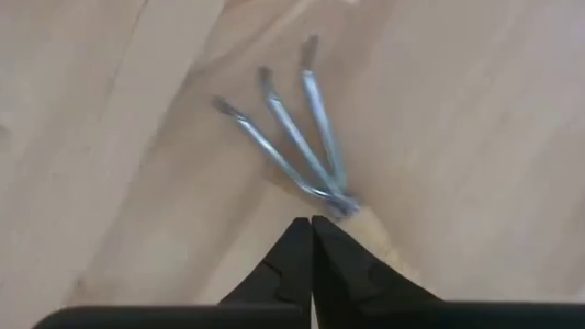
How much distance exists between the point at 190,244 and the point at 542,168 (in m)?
0.15

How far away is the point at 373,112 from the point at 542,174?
73 mm

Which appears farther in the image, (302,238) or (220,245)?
(220,245)

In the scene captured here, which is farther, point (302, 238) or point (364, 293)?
point (302, 238)

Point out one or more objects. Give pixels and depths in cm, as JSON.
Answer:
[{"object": "mini rake", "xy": [296, 136], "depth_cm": 14.5}, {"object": "wooden handle", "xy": [381, 247], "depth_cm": 14.7}]

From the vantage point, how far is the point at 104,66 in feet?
0.47

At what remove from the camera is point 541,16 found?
5.66 inches

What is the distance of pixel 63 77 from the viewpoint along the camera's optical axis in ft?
0.47

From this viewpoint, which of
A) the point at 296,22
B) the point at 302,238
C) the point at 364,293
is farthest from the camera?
the point at 296,22

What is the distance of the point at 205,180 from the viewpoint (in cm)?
14.6

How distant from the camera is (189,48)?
0.472 feet

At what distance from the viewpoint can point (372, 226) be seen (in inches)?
5.78

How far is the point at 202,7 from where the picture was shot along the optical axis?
0.470 ft

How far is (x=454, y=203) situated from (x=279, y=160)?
0.07 meters

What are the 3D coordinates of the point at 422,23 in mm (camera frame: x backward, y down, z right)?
(-144, -56, 51)

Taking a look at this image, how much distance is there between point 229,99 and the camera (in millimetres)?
145

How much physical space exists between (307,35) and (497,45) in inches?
2.97

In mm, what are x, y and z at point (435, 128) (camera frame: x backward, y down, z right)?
(-145, -14, 57)
